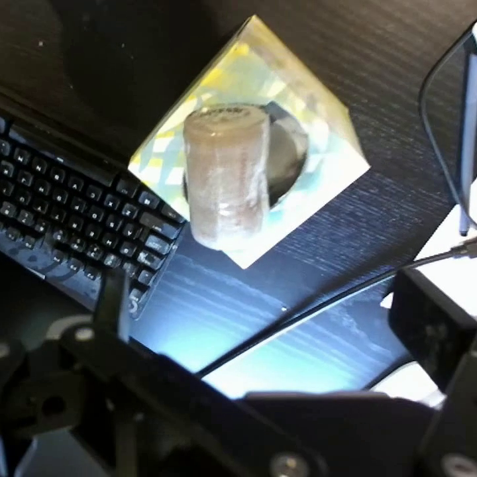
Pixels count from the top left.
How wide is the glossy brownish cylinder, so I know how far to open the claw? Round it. That'd be about 5 cm.
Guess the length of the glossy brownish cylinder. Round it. I'd say 9 cm.
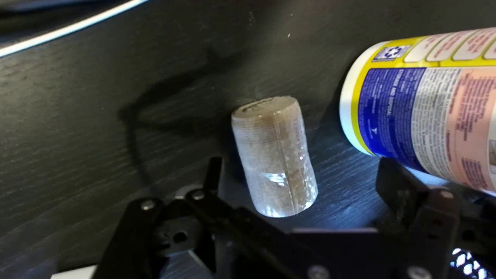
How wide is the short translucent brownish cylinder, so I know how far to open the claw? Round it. That'd be about 5 cm.
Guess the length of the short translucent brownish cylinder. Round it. I'd say 9 cm.
